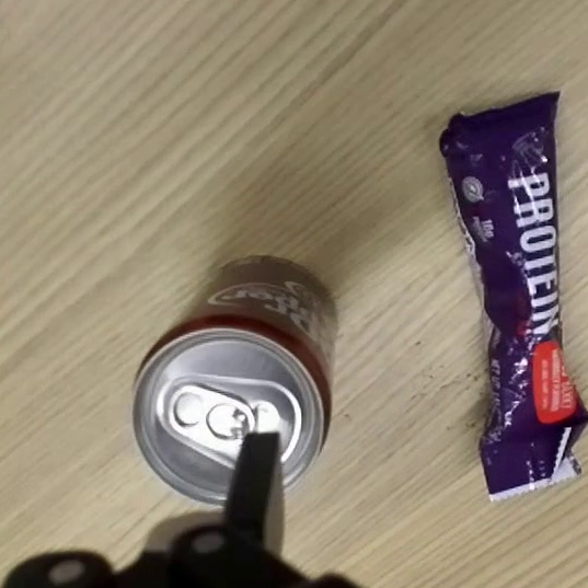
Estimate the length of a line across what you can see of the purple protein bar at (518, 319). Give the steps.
Actual span ≈ 14.5 cm
Edges: (497, 106), (535, 488)
Span in pixels = √((535 − 497)² + (488 − 106)²) = 384 px
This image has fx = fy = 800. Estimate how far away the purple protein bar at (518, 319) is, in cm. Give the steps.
Depth = focal length × actual span ÷ span in pixels = 800 × 14.5 ÷ 384 = 30.2 cm
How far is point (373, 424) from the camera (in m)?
0.33
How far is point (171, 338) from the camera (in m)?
0.21
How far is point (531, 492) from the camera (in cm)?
34.4
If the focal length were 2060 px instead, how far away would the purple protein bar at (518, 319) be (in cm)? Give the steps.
Depth = focal length × actual span ÷ span in pixels = 2060 × 14.5 ÷ 384 = 77.8 cm
